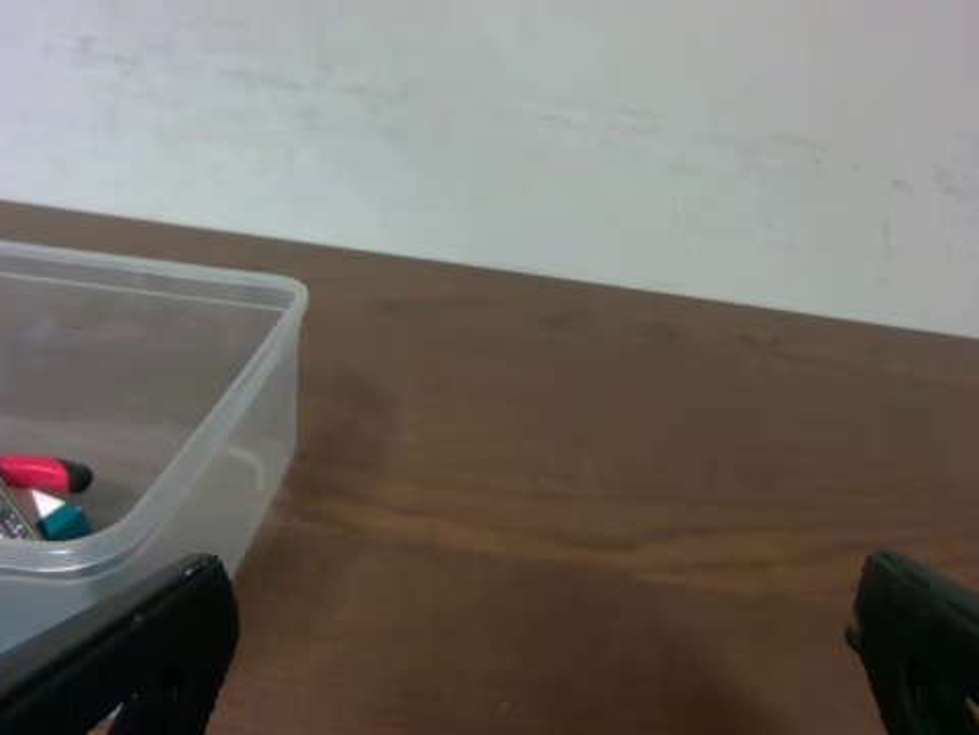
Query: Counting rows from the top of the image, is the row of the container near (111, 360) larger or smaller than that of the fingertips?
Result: Smaller.
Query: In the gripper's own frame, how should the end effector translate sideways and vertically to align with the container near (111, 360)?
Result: Left by 226 mm, then down by 72 mm.
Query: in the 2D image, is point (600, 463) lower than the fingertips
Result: No.
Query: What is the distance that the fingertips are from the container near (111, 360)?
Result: 342 mm.
